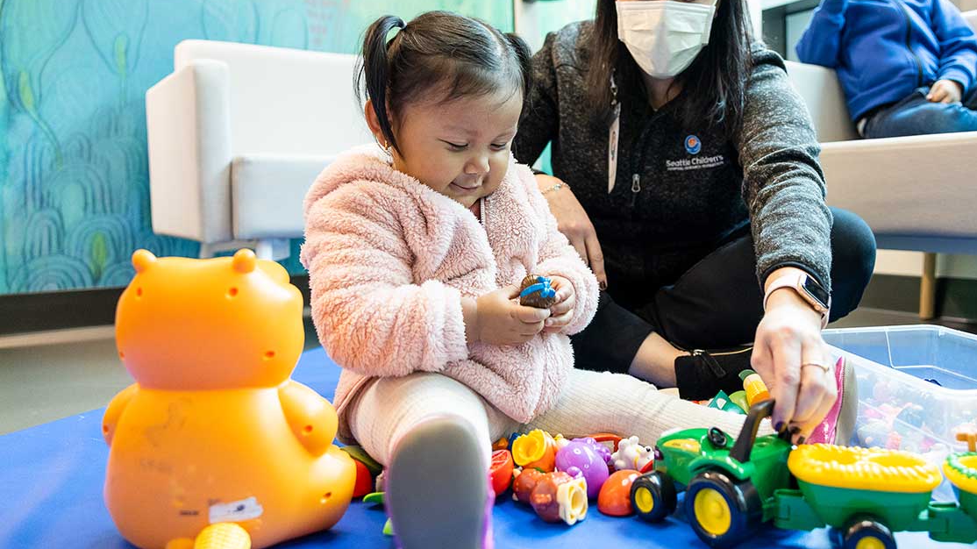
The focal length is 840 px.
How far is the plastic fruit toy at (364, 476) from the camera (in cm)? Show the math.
Endpoints: (358, 460), (357, 499)
Physical span ~ 3.9 cm
Span in the image = sqrt((358 - 357)**2 + (499 - 460)**2) = 39 px
Distance from the camera = focal length * physical span / span in the image = 840 * 3.9 / 39 = 84.0 cm
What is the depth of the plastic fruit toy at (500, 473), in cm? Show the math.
Endpoints: (503, 449), (497, 497)
Physical span ~ 4.8 cm
Span in the image = sqrt((503 - 497)**2 + (497 - 449)**2) = 48 px
Distance from the camera = focal length * physical span / span in the image = 840 * 4.8 / 48 = 84.0 cm
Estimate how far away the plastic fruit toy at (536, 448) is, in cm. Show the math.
Endpoints: (510, 450), (556, 450)
Physical span ~ 4.7 cm
Span in the image = 556 - 510 = 46 px
Distance from the camera = focal length * physical span / span in the image = 840 * 4.7 / 46 = 85.8 cm
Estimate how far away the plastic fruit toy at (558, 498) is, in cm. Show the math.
Endpoints: (529, 499), (588, 499)
Physical span ~ 5.4 cm
Span in the image = 588 - 529 = 59 px
Distance from the camera = focal length * physical span / span in the image = 840 * 5.4 / 59 = 76.9 cm
